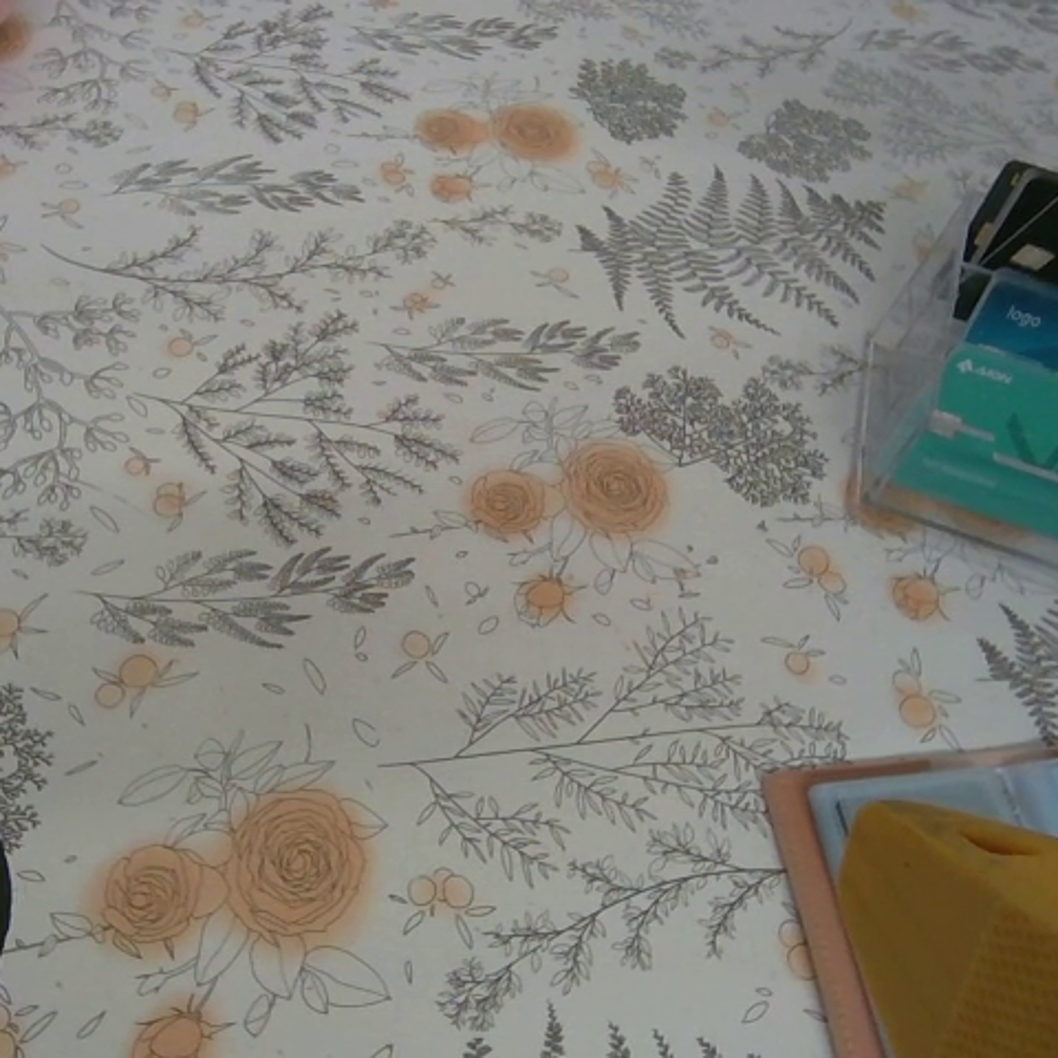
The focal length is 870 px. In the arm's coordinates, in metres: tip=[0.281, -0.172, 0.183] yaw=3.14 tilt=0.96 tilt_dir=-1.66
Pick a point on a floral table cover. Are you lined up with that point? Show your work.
Floral table cover: pixel (276, 430)
Where the gripper would land, going straight down: (354, 956)
Error right in the image ~ -0.032 m
Error up in the image ~ 0.176 m
Image right, in the arm's axes = (cos(yaw), sin(yaw)) = (cos(3.14), sin(3.14)) = (-1.000, 0.002)
Image up, in the arm's axes = (-sin(yaw), cos(yaw)) = (-0.002, -1.000)
Move = error right * image right + error up * image up = -0.032 * (-1.000, 0.002) + 0.176 * (-0.002, -1.000) = (0.032, -0.176) m
New position = tip + move = (0.281, -0.172) + (0.032, -0.176) = (0.313, -0.348) m
Length of the move = sqrt(0.032**2 + (-0.176)**2) = 0.179 m
Lined up (within 0.02 m)? 0.179 >= 0.02, so no
